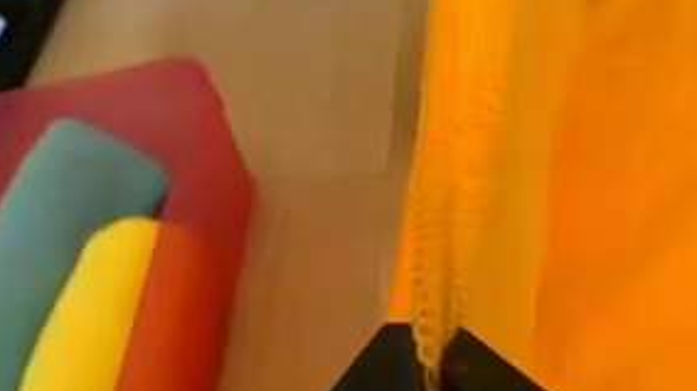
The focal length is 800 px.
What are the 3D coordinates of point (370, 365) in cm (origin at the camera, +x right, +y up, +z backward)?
(0.2, -1.9, -8.8)

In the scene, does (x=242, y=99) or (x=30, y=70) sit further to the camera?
(x=30, y=70)

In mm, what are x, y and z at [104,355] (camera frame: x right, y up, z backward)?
(-84, -55, -274)

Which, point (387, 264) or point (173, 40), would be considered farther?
point (173, 40)

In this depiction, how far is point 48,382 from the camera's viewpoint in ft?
0.890

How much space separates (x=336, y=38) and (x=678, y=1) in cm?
16.7

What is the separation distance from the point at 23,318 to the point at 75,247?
0.037 metres

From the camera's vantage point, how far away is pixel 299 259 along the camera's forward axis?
1.106 feet

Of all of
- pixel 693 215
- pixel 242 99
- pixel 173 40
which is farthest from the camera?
pixel 173 40

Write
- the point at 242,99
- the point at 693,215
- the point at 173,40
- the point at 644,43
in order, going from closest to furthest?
the point at 693,215, the point at 644,43, the point at 242,99, the point at 173,40

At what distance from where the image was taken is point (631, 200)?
30.1cm

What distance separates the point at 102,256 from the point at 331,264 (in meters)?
0.091

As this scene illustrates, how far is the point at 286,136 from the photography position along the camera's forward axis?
0.387 meters

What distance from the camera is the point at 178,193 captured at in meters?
0.301

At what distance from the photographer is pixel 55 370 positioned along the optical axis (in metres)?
0.273

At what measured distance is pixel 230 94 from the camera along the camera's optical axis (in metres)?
0.422

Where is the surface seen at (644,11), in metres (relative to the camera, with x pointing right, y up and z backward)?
(0.133, 0.083, -0.360)

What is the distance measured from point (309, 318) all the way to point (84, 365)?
0.087 metres

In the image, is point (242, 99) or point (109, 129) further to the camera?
point (242, 99)

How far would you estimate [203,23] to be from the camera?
1.549 ft

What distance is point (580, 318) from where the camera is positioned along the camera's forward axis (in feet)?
0.909

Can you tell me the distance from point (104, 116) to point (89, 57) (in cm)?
14.4

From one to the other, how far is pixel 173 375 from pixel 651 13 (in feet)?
0.842
